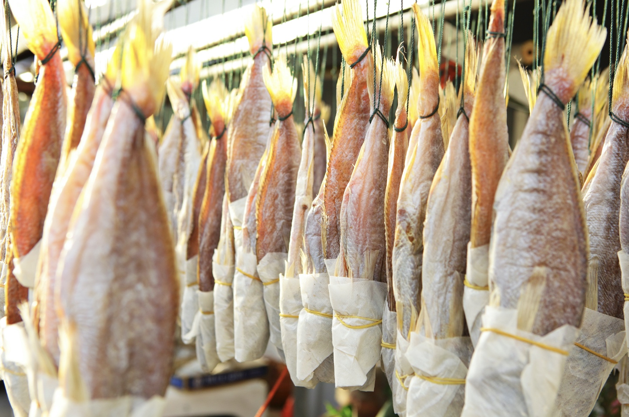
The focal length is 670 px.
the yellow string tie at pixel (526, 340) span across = 0.3 cm
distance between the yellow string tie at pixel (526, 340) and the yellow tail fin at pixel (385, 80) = 30.8 cm
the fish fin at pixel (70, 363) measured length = 6.2 cm
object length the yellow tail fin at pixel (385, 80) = 7.9 cm
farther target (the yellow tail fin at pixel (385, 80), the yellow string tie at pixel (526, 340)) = the yellow tail fin
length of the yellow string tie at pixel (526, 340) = 7.5 cm
